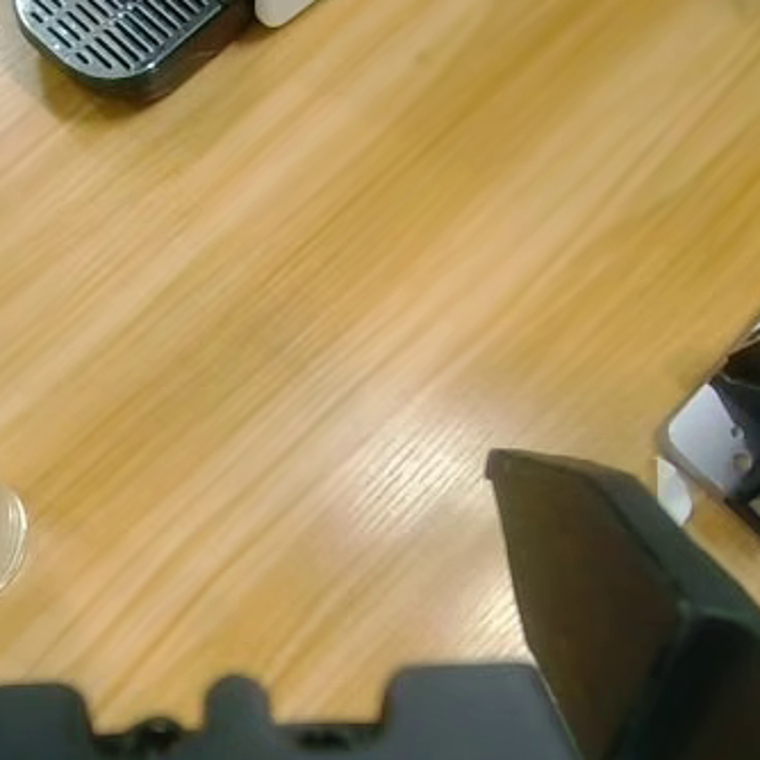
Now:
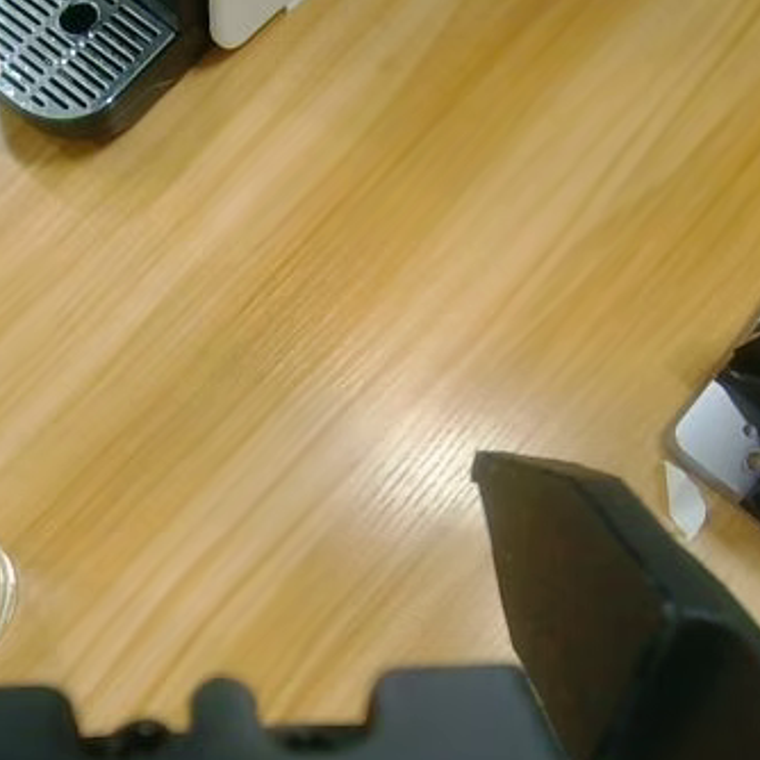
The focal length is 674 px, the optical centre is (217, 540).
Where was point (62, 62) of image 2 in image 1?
[109, 23]
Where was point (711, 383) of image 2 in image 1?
[704, 386]
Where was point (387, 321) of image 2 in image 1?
[406, 303]
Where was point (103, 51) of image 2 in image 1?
[150, 16]
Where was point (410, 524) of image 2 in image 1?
[415, 499]
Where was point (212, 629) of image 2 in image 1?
[218, 586]
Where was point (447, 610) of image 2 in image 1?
[444, 583]
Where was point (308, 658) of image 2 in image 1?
[309, 620]
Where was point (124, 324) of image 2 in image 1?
[150, 284]
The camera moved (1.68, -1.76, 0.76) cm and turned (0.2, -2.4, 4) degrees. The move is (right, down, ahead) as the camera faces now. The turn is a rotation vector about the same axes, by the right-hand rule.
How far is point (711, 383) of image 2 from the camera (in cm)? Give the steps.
Same point in image 1: (704, 386)
Lens distortion: small
Corrected for the turn = (704, 386) rotated by (-0.2, 2.4, -4) degrees = (735, 348)
Disparity in y = 348 - 383 = -35 px
Pixels from centre = 348 - 540 = -192 px
Depth = (focal length * move down - pixels from centre * move ahead) / disparity = (674 * (-1.76) - (-192) * 0.76) / (-35) = (-1186.24 - (-145.92)) / (-35) = -1040.32 / (-35) = 29.7 cm
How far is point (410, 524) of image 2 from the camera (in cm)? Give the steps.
Same point in image 1: (415, 499)
Lens distortion: small
Corrected for the turn = (415, 499) rotated by (-0.2, 2.4, -4) degrees = (443, 486)
Disparity in y = 486 - 524 = -38 px
Pixels from centre = 486 - 540 = -54 px
Depth = (focal length * move down - pixels from centre * move ahead) / disparity = (674 * (-1.76) - (-54) * 0.76) / (-38) = (-1186.24 - (-41.04)) / (-38) = -1145.2 / (-38) = 30.1 cm
